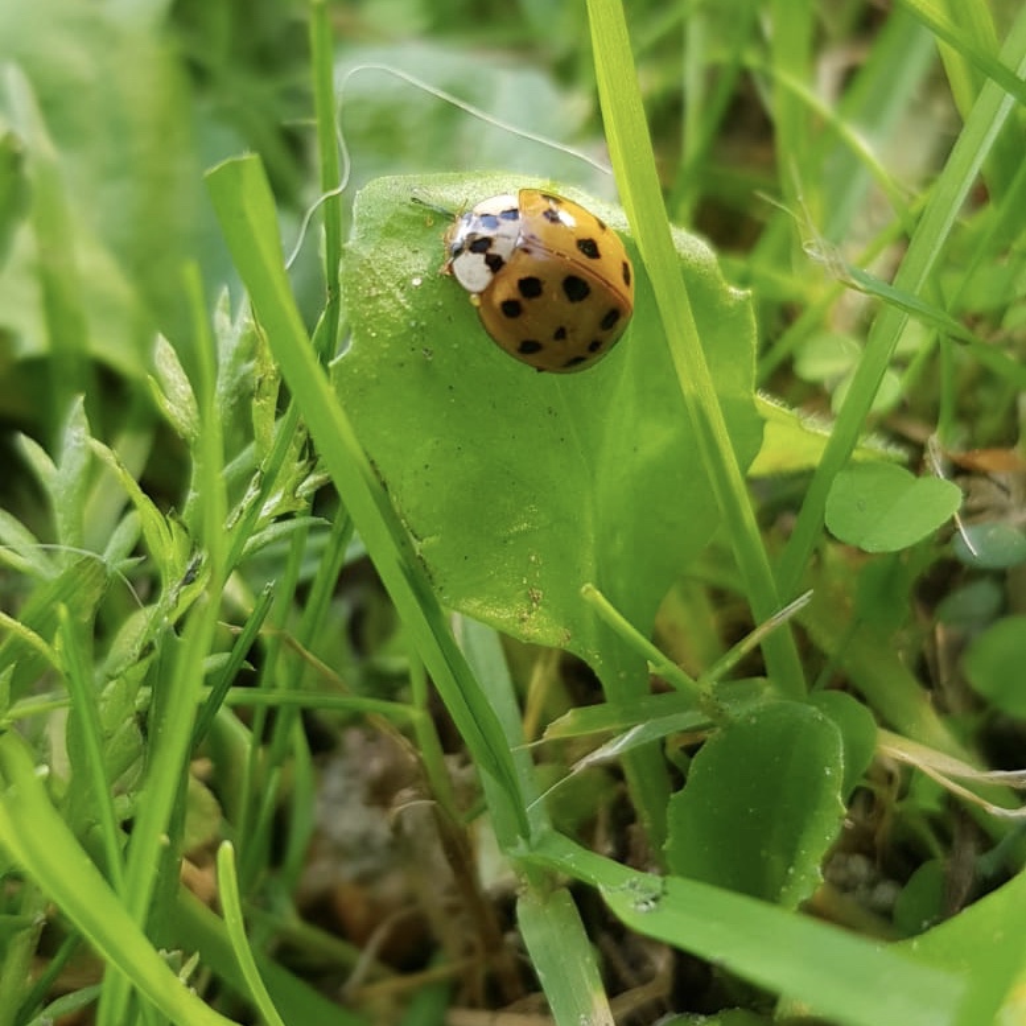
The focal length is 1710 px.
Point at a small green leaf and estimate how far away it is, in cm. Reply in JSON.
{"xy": [762, 806], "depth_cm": 5.9}
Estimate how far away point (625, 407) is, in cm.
6.1
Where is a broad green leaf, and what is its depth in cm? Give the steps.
Pixel: (530, 433)
Edge pixels: (355, 204), (668, 584)
Size in the image = sqrt((668 - 355)^2 + (584 - 204)^2) = 492 px
Physical size: about 1.7 cm
Depth = focal length * physical size / size in the image = 1710 * 1.7 / 492 = 5.9 cm
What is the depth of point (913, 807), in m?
0.06
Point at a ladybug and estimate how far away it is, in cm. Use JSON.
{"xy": [543, 277], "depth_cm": 6.7}
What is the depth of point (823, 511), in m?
0.06
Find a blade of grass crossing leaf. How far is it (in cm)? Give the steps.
Pixel: (350, 464)
Edge pixels: (218, 168), (524, 828)
Size in the image = sqrt((524 - 218)^2 + (828 - 168)^2) = 727 px
Physical size: about 2.3 cm
Depth = focal length * physical size / size in the image = 1710 * 2.3 / 727 = 5.4 cm
